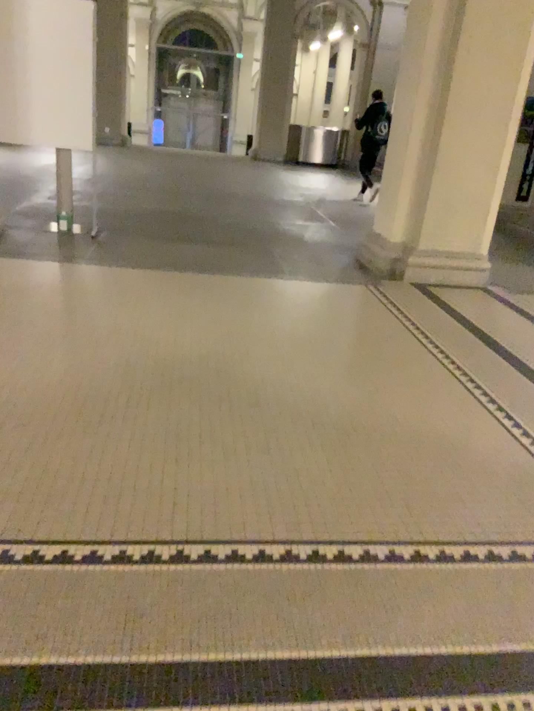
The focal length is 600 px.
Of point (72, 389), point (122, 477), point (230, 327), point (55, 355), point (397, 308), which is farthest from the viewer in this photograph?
point (397, 308)

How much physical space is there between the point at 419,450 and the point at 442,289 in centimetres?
283

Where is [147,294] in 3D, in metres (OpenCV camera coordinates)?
(-0.78, -0.35, 3.92)

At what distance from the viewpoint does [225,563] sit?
1.70 m

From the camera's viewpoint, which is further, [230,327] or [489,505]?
[230,327]

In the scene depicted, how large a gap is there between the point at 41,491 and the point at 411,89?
4347 millimetres

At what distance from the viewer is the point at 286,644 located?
1457 millimetres

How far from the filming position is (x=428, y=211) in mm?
4961

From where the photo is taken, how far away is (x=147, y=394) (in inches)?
104

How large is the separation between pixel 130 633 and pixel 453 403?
194 centimetres

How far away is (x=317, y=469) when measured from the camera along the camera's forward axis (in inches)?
87.0

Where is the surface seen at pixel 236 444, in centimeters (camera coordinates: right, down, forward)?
(-11, 38, 232)

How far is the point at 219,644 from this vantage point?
1.43 meters

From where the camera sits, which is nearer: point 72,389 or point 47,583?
point 47,583

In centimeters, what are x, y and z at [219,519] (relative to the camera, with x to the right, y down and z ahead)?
(-15, 54, 188)

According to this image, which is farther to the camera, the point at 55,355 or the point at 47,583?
the point at 55,355

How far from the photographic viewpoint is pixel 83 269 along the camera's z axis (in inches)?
171

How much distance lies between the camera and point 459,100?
184 inches

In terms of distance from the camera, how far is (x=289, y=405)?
268cm

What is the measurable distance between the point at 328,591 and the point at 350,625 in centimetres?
12

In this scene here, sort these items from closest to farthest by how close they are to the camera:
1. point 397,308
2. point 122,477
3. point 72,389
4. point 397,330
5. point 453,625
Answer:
point 453,625 < point 122,477 < point 72,389 < point 397,330 < point 397,308

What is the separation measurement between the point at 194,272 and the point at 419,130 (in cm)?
218

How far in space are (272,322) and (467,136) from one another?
2.44 metres
